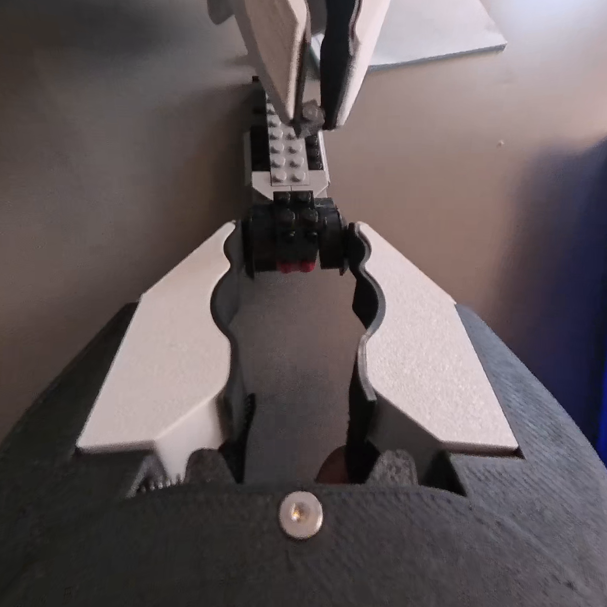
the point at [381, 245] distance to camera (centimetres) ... 11.7
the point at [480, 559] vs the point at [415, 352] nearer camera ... point at [480, 559]
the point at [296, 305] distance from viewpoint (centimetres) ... 16.6
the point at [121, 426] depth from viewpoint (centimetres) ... 6.8
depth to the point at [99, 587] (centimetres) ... 4.8
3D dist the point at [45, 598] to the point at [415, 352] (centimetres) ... 6.9
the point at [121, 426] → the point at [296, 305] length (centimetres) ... 10.5
